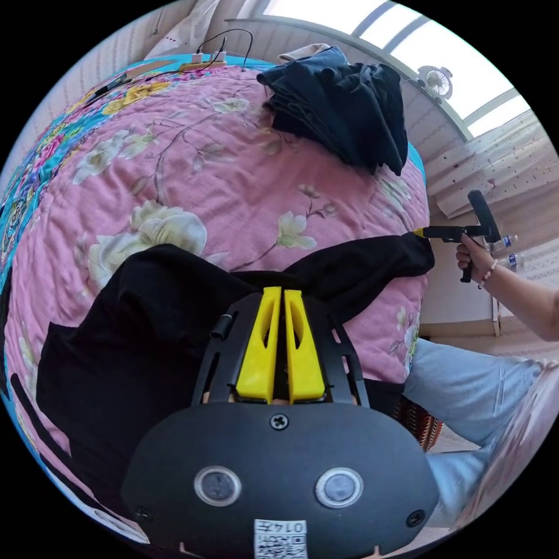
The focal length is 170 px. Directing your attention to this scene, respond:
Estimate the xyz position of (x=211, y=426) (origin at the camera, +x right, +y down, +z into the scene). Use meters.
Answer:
(-0.023, 0.048, 0.041)

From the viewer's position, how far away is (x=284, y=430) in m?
0.041

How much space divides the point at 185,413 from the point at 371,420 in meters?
0.066

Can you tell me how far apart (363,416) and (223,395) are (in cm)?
5.3

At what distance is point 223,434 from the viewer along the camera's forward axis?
3.9 cm

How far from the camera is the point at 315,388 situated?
6.0cm

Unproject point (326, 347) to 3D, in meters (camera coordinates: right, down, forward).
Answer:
(0.023, 0.033, 0.076)

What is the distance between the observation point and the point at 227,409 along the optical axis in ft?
0.155

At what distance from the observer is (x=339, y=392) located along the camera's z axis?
57 millimetres

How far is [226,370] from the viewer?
0.065m

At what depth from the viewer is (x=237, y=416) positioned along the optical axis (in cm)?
4.5

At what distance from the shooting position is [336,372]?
0.065 m

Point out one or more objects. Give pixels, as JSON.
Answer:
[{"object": "pink quilt", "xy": [235, 172]}, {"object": "black long sleeve", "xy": [174, 329]}, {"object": "small fan", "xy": [435, 82]}, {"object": "bright window", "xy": [430, 44]}]

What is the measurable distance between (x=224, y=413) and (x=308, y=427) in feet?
0.094
